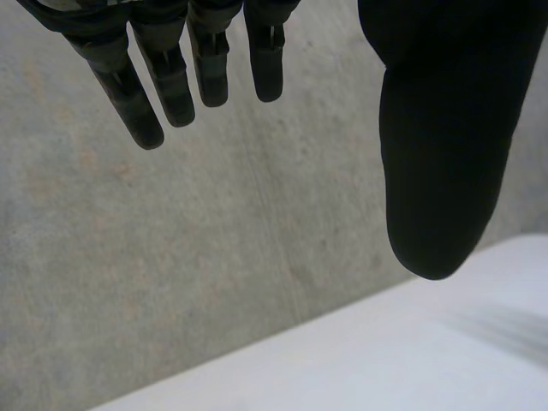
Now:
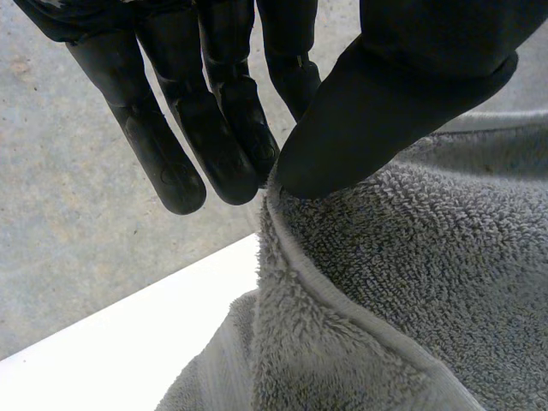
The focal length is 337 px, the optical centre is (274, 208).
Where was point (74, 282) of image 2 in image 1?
[132, 356]
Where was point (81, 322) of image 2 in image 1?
[132, 396]
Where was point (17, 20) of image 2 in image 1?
[126, 131]
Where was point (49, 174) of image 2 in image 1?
[127, 257]
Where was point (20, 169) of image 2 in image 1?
[106, 252]
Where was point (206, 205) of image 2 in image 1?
[257, 296]
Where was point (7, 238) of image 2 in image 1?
[84, 311]
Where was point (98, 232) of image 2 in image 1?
[159, 312]
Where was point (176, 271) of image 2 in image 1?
[222, 356]
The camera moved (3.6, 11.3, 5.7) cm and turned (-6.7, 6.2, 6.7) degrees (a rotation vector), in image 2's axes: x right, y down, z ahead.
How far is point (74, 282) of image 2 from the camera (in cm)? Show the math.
Same point in image 1: (132, 356)
Lens distortion: small
Without the rotation = (132, 356) rotated by (6.7, -6.2, -6.7) degrees = (111, 335)
Shift in y = 335 − 282 = 53 px
Pixels from centre = 335 − 208 = 127 px
Depth = (focal length × move down − pixels from centre × move ahead) / shift = (337 × 11.3 − 127 × 5.7) / 53 = (3808.1 − 723.9) / 53 = 3084.2 / 53 = 58.2 cm
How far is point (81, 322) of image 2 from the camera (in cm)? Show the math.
Same point in image 1: (132, 396)
Lens distortion: small
Without the rotation = (132, 396) rotated by (6.7, -6.2, -6.7) degrees = (118, 372)
Shift in y = 372 − 322 = 50 px
Pixels from centre = 372 − 208 = 164 px
Depth = (focal length × move down − pixels from centre × move ahead) / shift = (337 × 11.3 − 164 × 5.7) / 50 = (3808.1 − 934.8) / 50 = 2873.3 / 50 = 57.5 cm
